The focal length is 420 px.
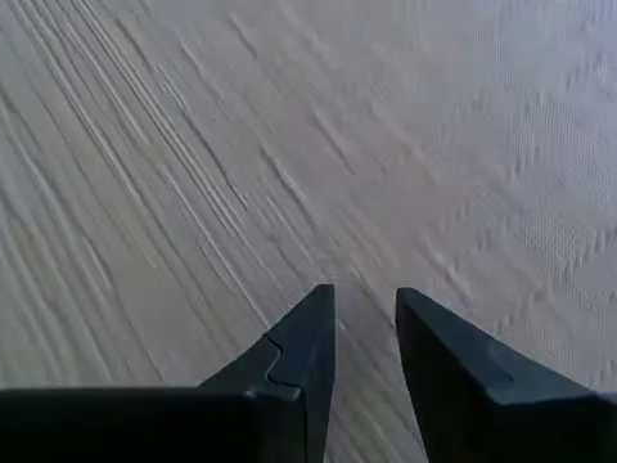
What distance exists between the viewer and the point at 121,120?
0.14 meters

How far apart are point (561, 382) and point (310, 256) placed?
7.5 cm

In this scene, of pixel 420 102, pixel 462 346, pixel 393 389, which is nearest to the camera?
pixel 462 346

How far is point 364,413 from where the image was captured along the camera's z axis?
108 millimetres

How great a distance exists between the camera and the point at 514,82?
0.13 m

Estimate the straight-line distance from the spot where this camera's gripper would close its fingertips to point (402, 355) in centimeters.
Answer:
1.7

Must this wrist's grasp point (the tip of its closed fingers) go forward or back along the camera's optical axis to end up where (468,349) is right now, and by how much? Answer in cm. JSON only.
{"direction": "back", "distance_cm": 3.9}

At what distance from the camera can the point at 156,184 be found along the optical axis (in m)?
0.14

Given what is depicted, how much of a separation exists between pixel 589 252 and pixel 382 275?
58 millimetres

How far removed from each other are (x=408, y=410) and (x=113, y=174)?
115 mm

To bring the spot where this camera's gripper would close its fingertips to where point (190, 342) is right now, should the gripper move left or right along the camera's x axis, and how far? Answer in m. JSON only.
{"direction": "left", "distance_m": 0.049}

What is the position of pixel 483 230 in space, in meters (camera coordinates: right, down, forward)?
(0.051, 0.000, 0.118)

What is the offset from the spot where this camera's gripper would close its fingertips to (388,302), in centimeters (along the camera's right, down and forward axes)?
(0.6, 0.1, 0.7)

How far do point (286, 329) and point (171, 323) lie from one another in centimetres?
5.7

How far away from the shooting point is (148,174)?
13.7 cm

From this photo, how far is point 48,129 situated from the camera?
14.7 cm

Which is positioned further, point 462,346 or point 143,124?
point 143,124

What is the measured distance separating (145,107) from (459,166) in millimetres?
106

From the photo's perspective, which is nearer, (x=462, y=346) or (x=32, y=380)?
(x=462, y=346)

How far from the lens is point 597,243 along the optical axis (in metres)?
0.11

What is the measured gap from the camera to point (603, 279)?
0.360 ft

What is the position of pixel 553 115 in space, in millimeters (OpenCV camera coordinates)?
(77, -36, 126)

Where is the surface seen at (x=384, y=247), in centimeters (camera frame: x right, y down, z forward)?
(2.2, 0.5, 12.0)

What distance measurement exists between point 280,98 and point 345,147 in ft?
0.09

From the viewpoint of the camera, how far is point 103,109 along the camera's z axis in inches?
5.78

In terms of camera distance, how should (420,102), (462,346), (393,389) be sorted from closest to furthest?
(462,346) < (393,389) < (420,102)
